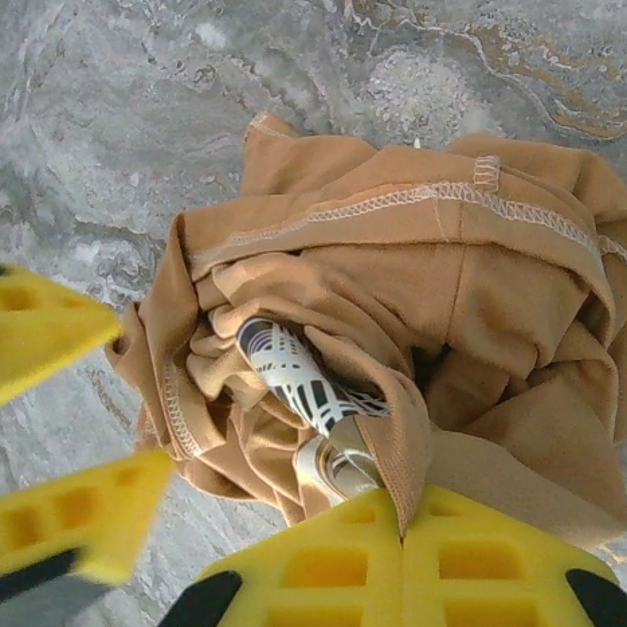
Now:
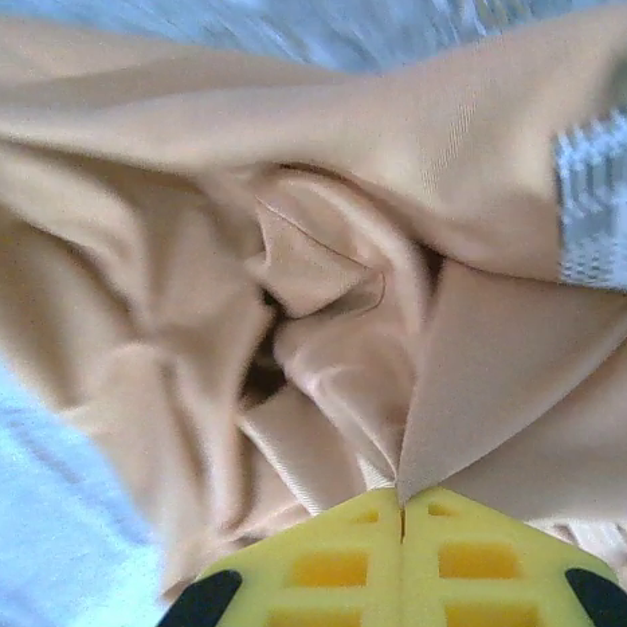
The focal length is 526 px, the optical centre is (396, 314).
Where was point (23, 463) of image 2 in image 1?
[100, 413]
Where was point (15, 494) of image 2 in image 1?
[95, 438]
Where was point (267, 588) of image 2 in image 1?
on the gripper
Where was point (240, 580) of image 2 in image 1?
on the gripper
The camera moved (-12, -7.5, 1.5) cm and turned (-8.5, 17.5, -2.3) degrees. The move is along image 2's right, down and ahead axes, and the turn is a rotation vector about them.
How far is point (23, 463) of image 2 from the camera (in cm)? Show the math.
Same point in image 1: (100, 413)
Lens distortion: small
With the camera's turn undone = (100, 413) rotated by (8.5, -17.5, 2.3) degrees = (-160, 330)
Disparity in x = -160 - 23 = -183 px
Pixels from centre = -160 - 396 = -556 px
Depth = (focal length · move right - pixels from centre · move ahead) / disparity = (526 · (-12) - (-556) · 1.5) / (-183) = (-6312 - (-834)) / (-183) = -5478 / (-183) = 29.9 cm
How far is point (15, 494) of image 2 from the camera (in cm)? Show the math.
Same point in image 1: (95, 438)
Lens distortion: small
With the camera's turn undone = (95, 438) rotated by (8.5, -17.5, 2.3) degrees = (-165, 361)
Disparity in x = -165 - 15 = -180 px
Pixels from centre = -165 - 396 = -561 px
Depth = (focal length · move right - pixels from centre · move ahead) / disparity = (526 · (-12) - (-561) · 1.5) / (-180) = (-6312 - (-841.5)) / (-180) = -5470.5 / (-180) = 30.4 cm
